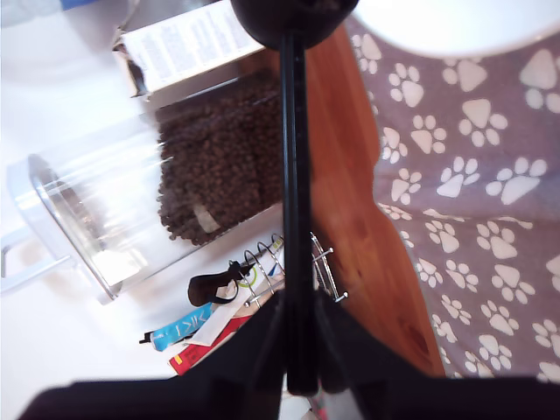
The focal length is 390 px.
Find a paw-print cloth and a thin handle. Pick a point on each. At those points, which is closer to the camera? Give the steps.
Paw-print cloth: at (467, 172), depth: about 27.0 cm
Thin handle: at (300, 328), depth: about 11.3 cm
Depths: 11.3 < 27.0
Closer to the camera: thin handle
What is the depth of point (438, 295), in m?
0.378
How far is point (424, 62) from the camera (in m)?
0.263
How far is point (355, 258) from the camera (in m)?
0.508
